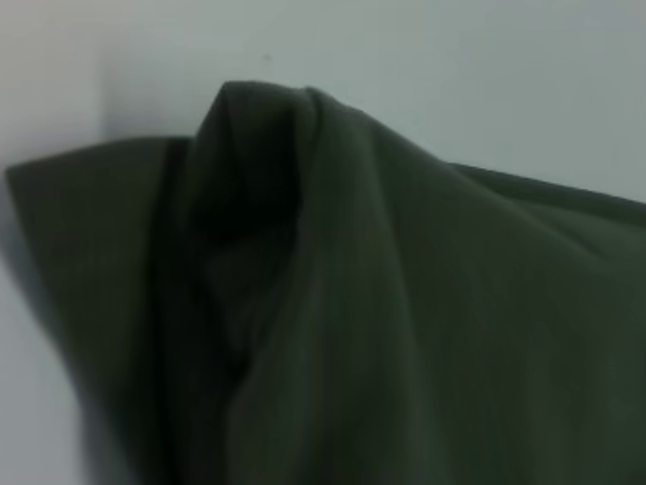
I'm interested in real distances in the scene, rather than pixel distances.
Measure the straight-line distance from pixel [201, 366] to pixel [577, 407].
Around 98 millimetres, point to point.

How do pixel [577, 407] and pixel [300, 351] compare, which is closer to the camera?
pixel [300, 351]

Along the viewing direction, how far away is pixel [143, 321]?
The camera is 195 millimetres from pixel [143, 321].

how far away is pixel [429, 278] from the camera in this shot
Roughly 234 millimetres.

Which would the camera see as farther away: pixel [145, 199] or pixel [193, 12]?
I'd go with pixel [193, 12].

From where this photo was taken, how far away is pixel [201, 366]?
195 millimetres, roughly.

